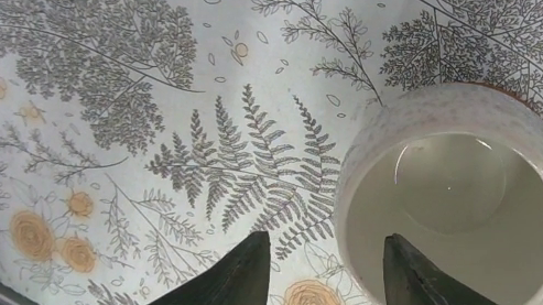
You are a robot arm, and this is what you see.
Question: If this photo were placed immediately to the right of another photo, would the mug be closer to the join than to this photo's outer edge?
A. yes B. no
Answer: B

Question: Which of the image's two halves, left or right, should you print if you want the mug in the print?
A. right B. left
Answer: A

